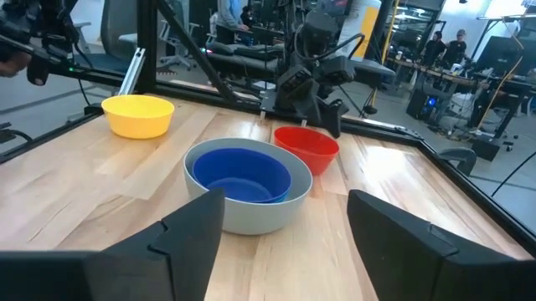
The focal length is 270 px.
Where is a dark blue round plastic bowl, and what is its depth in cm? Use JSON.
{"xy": [240, 170], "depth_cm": 38.3}
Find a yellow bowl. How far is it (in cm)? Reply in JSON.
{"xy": [138, 128], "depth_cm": 45.1}
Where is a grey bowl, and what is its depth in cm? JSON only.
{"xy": [252, 218], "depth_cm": 28.7}
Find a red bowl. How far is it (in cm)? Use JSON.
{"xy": [315, 147], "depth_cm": 53.4}
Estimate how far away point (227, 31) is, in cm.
354.7
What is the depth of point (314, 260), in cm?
29.8
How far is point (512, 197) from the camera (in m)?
2.611
